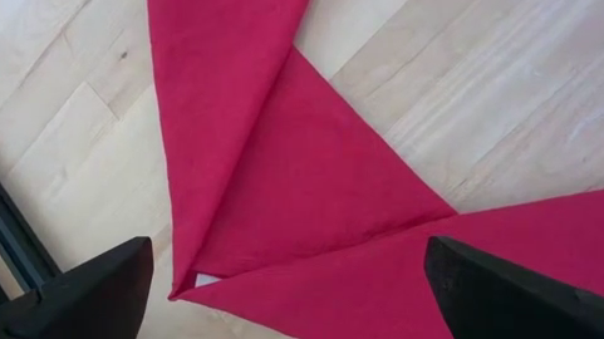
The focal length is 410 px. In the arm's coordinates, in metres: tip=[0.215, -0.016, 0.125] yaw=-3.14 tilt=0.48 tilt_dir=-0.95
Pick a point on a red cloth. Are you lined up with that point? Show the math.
Red cloth: pixel (307, 214)
Where the gripper would land: (340, 228)
Gap right in the picture ≈ -0.020 m
Gap up in the picture ≈ 0.008 m
Picture right, in the arm's axes = (cos(yaw), sin(yaw)) = (cos(-3.14), sin(-3.14)) = (-1.000, -0.002)
Picture up, in the arm's axes = (-sin(yaw), cos(yaw)) = (0.002, -1.000)
Move = gap right × picture right + gap up × picture up = -0.020 × (-1.000, -0.002) + 0.008 × (0.002, -1.000) = (0.020, -0.008) m
New position = tip + move = (0.215, -0.016) + (0.020, -0.008) = (0.235, -0.024) m
Distance to move = √(0.020² + (-0.008)²) = 0.022 m
Lined up (within 0.02 m)? 0.022 ≥ 0.02, so no
